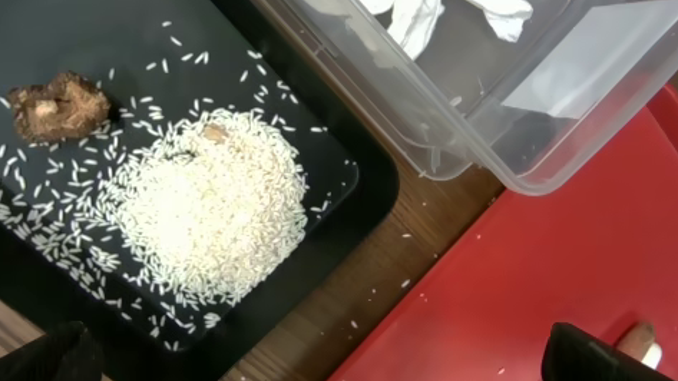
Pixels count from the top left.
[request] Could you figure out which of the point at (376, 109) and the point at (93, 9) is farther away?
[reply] point at (376, 109)
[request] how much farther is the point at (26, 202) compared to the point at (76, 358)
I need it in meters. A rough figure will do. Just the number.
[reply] 0.16
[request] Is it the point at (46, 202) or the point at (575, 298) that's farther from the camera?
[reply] point at (575, 298)
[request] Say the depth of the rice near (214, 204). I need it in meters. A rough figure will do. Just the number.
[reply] 0.27
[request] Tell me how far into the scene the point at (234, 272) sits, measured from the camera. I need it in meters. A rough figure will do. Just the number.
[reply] 0.28
